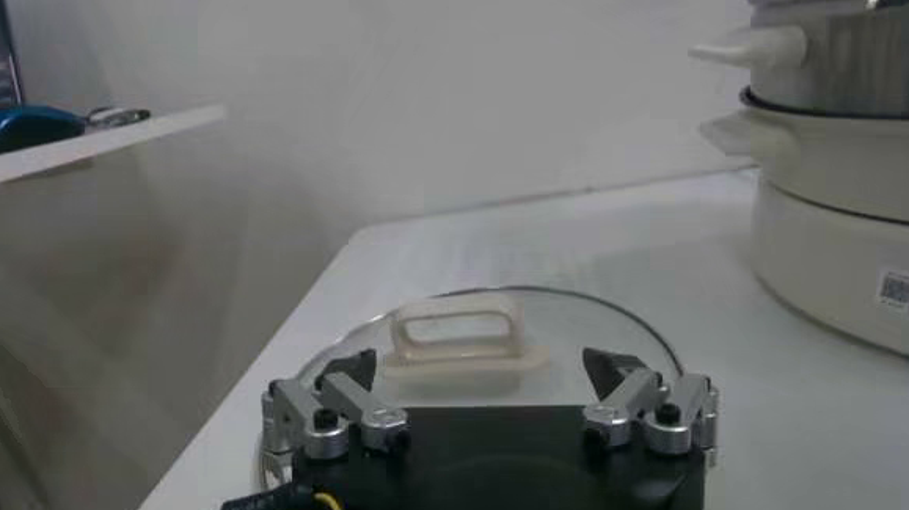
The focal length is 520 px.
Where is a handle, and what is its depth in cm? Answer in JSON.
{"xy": [751, 49], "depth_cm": 31.0}
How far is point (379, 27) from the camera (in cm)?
67.0
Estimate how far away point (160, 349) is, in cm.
89.2
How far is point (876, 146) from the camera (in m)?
0.274
